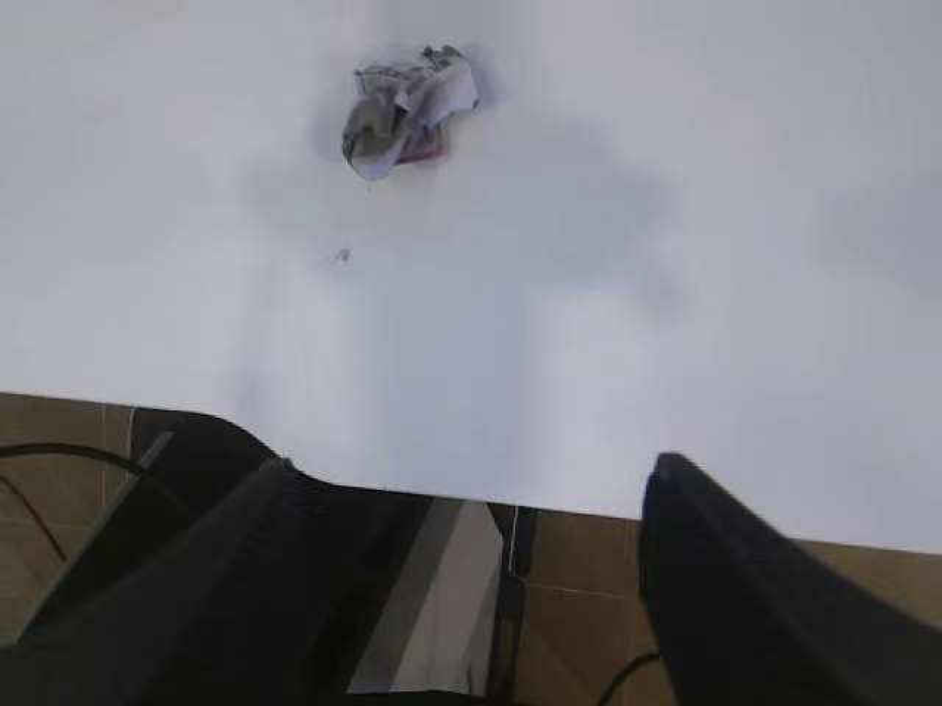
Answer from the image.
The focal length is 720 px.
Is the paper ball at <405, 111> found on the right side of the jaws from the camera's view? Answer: No
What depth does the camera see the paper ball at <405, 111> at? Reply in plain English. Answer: The estimated depth of the paper ball at <405, 111> from the camera is 26.2 cm.
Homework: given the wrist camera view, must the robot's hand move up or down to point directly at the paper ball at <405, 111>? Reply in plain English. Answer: To point right at the paper ball at <405, 111>, the image-frame shift for the gripper is up.
